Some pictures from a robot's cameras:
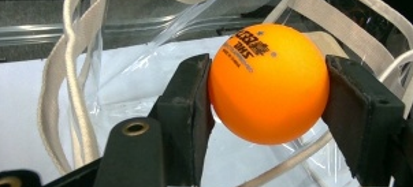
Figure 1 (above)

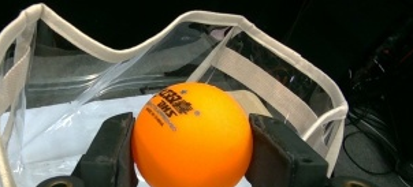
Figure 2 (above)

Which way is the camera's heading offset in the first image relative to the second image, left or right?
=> left
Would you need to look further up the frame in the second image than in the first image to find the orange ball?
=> no
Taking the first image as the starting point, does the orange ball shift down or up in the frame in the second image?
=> down
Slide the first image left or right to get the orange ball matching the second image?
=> left
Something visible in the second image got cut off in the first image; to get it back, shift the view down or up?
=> up
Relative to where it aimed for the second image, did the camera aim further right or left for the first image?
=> left
